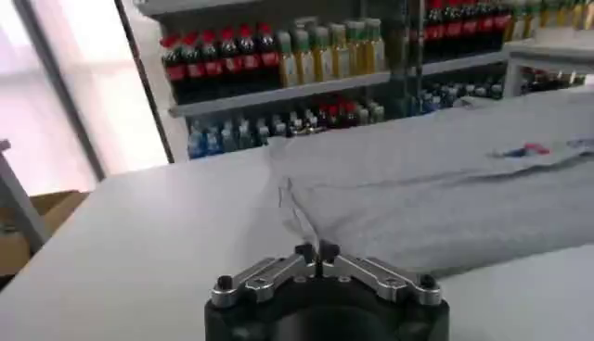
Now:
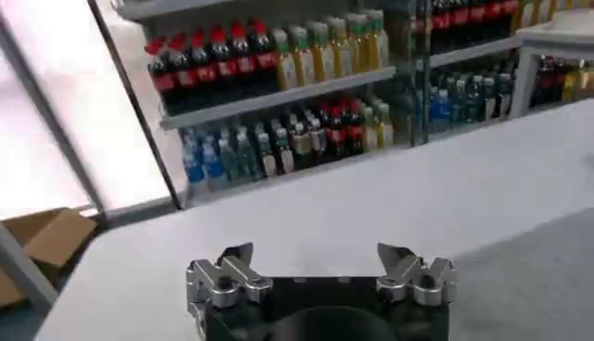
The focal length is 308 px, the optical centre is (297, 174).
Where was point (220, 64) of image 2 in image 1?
[227, 60]
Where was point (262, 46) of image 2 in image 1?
[266, 46]
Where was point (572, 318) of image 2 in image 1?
[452, 221]
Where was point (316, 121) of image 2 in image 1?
[315, 119]
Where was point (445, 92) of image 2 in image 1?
[438, 99]
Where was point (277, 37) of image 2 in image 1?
[281, 38]
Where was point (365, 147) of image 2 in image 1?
hidden
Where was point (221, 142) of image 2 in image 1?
[224, 132]
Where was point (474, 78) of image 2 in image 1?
[467, 87]
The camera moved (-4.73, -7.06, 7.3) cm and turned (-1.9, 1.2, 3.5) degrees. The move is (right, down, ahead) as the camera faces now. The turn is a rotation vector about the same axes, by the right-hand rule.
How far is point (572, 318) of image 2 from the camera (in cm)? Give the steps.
Same point in image 1: (452, 221)
Lens distortion: small
Corrected for the turn = (452, 221) rotated by (1.9, -1.2, -3.5) degrees = (446, 201)
Parallax in x = 446 - 572 = -126 px
Pixels from centre = 446 - 297 = 149 px
Depth = (focal length * move right - pixels from centre * move ahead) / parallax = (308 * (-4.73) - 149 * 7.3) / (-126) = (-1456.84 - 1087.7) / (-126) = -2544.54 / (-126) = 20.2 cm
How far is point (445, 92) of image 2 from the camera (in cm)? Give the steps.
Same point in image 1: (438, 99)
Lens distortion: small
Corrected for the turn = (438, 99) rotated by (1.9, -1.2, -3.5) degrees = (426, 81)
Parallax in x = 426 - 445 = -19 px
Pixels from centre = 426 - 297 = 129 px
Depth = (focal length * move right - pixels from centre * move ahead) / parallax = (308 * (-4.73) - 129 * 7.3) / (-19) = (-1456.84 - 941.7) / (-19) = -2398.54 / (-19) = 126.2 cm
